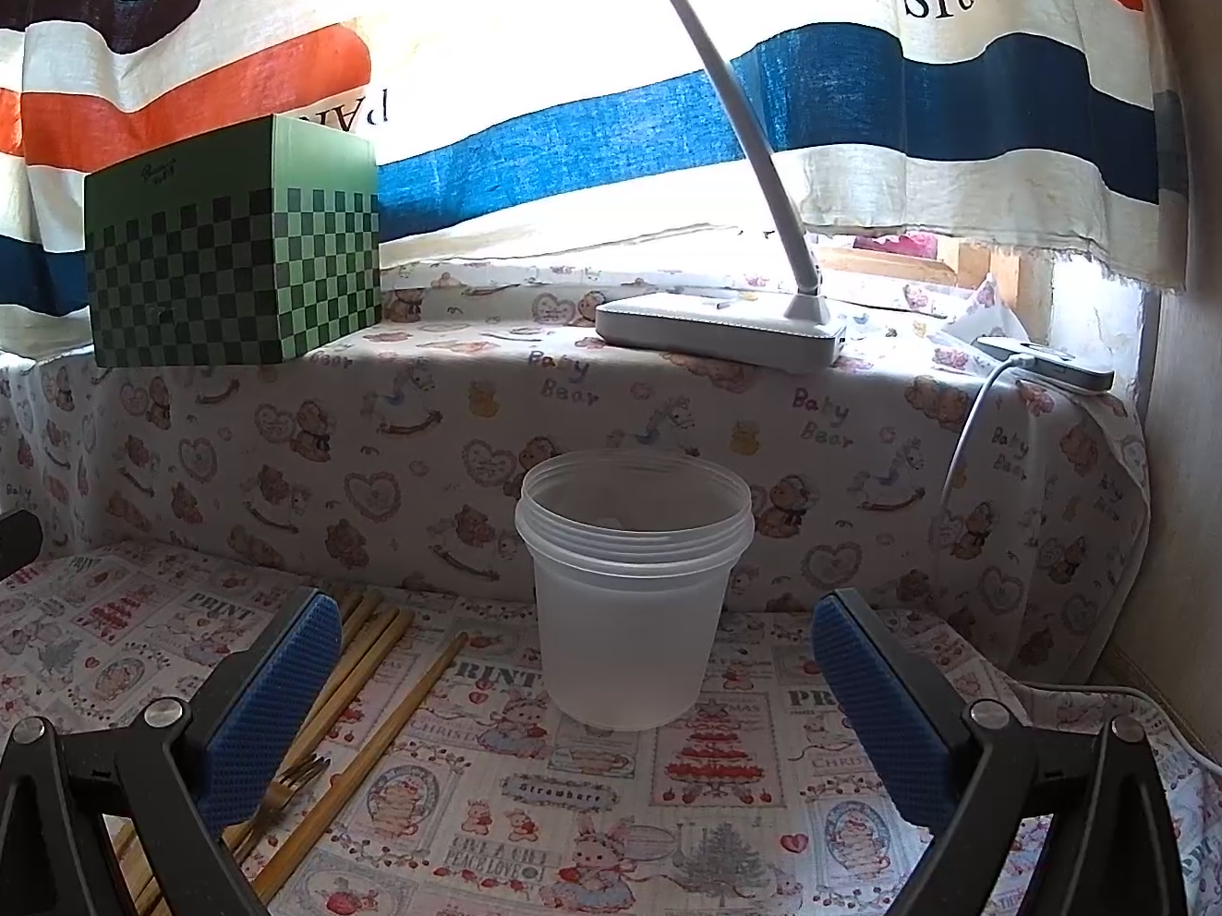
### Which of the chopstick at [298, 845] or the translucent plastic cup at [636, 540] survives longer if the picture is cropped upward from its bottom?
the translucent plastic cup

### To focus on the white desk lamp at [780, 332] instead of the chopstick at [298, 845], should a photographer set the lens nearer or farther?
farther

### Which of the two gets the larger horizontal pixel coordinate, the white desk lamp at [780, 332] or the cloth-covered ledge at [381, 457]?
the white desk lamp

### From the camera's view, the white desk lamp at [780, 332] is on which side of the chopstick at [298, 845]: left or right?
right

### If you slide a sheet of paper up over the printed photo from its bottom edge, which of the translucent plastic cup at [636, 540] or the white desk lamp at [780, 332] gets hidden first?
the translucent plastic cup

